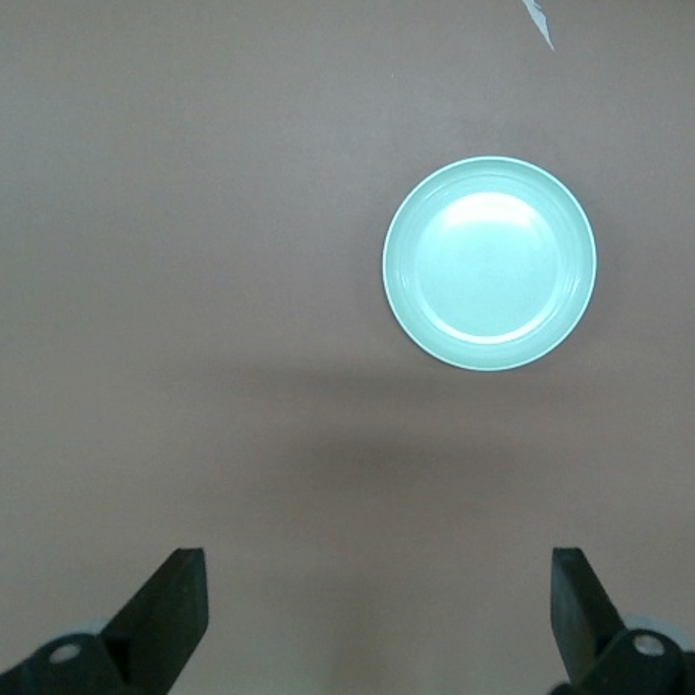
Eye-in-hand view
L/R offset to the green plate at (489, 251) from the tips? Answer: Right 0.078 metres.
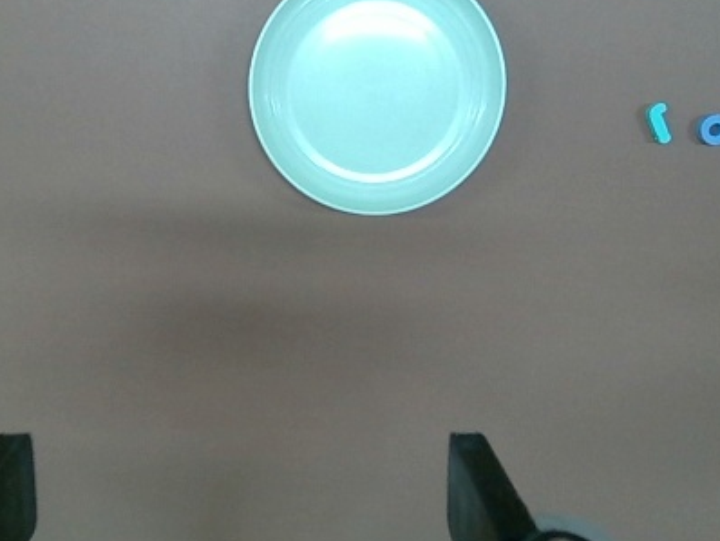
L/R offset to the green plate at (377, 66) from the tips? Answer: Right 0.080 metres.
